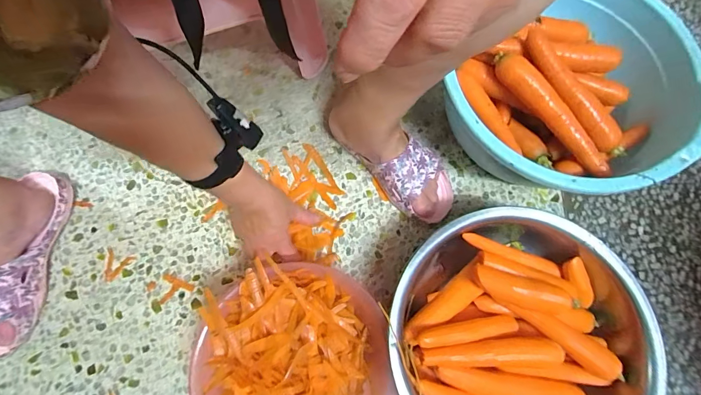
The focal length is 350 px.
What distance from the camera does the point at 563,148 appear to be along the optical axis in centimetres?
53.4

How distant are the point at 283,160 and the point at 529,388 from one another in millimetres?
499

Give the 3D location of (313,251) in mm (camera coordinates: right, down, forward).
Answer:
(-60, 86, 564)

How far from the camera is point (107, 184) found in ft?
1.929

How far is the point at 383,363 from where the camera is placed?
45.4 centimetres

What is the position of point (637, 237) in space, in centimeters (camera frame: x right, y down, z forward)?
(48.7, 6.9, 59.8)

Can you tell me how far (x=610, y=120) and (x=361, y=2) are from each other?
0.530m

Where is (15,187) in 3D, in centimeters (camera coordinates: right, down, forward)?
(-46.0, -1.4, 48.4)

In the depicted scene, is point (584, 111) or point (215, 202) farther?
point (215, 202)

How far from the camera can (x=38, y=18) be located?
186mm

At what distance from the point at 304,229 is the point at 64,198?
373mm

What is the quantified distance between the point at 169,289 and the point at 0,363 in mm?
249

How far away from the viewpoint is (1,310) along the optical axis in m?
0.481

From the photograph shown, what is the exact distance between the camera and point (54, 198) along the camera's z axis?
21.35 inches

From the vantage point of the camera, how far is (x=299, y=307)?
0.474 meters

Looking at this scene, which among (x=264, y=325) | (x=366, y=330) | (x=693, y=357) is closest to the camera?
(x=264, y=325)

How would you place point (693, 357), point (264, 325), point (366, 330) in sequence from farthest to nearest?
point (693, 357)
point (366, 330)
point (264, 325)

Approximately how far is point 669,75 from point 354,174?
500 millimetres

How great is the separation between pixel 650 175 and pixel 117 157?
796 millimetres

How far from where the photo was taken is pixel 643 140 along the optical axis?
0.540 m

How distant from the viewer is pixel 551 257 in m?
0.532

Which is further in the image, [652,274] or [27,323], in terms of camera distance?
[652,274]
